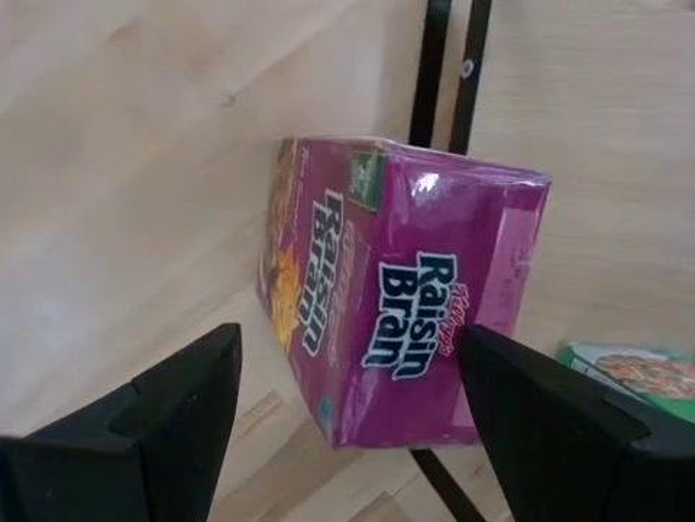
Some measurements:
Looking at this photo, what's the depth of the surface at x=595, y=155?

20.8 centimeters.

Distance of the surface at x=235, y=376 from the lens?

9.7 centimeters.

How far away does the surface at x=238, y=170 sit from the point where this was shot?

20.6 centimeters.

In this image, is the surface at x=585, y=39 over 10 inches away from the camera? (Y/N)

N.

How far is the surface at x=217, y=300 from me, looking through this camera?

21.8 centimeters.

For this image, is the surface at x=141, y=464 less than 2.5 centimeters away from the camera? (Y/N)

N.

